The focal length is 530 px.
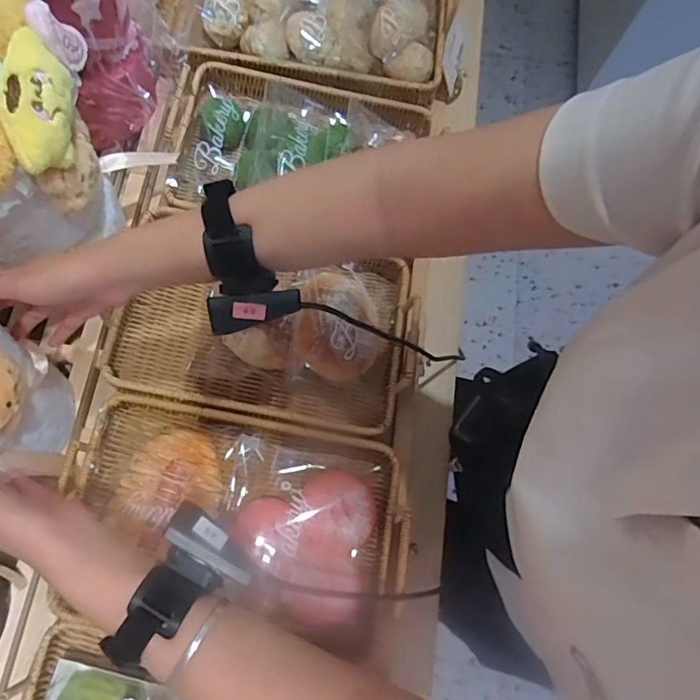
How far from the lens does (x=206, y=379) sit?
0.534 metres

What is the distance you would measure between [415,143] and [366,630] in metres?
0.405

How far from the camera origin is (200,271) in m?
0.377

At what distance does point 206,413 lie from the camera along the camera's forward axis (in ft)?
1.633

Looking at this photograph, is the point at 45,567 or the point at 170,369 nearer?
the point at 45,567

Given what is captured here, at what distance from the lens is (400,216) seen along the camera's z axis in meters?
0.324

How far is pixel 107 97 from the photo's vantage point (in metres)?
0.539

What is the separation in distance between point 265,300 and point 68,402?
0.264 metres

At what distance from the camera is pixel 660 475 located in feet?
0.776

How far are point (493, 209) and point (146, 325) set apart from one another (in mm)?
392

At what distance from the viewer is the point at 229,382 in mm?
539

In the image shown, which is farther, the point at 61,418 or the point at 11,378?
the point at 61,418

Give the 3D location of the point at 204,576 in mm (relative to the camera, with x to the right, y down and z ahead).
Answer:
(-99, 152, 345)

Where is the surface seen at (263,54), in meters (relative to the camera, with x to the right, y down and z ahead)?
(-0.107, -0.361, 0.631)

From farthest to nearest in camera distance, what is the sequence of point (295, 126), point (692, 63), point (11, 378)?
point (295, 126)
point (11, 378)
point (692, 63)

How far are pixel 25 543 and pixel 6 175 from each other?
0.815 feet

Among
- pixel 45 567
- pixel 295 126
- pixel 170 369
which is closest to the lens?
pixel 45 567

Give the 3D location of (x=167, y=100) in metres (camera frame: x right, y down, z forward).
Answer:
(-0.237, -0.323, 0.656)

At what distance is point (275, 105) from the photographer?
0.649 m

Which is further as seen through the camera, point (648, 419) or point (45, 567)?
point (45, 567)

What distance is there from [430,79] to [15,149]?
50.3 cm

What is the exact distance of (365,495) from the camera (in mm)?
505

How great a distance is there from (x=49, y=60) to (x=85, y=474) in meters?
0.345
